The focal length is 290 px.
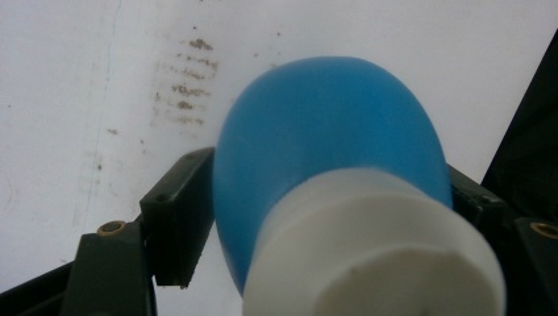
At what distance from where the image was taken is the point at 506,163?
1.138 feet

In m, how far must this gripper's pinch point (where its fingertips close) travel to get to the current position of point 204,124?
0.127

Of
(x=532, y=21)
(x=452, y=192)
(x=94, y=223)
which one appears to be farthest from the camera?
(x=94, y=223)

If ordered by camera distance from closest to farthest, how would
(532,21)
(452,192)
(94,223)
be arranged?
1. (452,192)
2. (532,21)
3. (94,223)

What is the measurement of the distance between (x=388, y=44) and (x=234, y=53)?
110mm

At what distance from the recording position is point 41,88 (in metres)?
0.212

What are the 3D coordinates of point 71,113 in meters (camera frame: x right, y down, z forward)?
(-0.158, -0.034, 0.216)

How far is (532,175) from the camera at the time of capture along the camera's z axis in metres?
0.325

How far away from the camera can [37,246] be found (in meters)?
0.241

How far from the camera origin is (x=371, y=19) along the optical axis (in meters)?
0.200

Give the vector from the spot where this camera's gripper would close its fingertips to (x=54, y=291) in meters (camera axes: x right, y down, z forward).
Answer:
(-0.050, 0.016, -0.063)

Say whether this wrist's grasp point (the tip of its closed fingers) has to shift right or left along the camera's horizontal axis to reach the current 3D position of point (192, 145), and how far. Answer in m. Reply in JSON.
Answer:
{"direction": "left", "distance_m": 0.076}

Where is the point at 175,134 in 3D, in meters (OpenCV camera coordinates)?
(-0.079, -0.018, 0.219)

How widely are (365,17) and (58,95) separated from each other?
232 millimetres

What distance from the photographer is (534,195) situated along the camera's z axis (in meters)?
0.323

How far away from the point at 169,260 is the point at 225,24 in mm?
182

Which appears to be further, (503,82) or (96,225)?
(96,225)

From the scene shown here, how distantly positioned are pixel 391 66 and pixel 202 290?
239mm

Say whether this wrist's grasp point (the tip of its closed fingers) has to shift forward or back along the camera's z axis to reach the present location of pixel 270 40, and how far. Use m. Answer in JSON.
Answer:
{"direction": "forward", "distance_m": 0.089}

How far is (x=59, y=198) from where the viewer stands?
0.759 ft

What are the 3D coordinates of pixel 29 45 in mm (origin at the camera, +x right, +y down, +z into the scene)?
(-180, -81, 205)

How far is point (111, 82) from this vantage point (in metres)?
0.210

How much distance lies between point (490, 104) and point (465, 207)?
0.198 meters

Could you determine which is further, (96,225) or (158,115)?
(96,225)

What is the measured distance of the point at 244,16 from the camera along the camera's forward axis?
7.86 inches

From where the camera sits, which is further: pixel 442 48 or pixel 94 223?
pixel 94 223

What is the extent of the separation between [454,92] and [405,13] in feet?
0.224
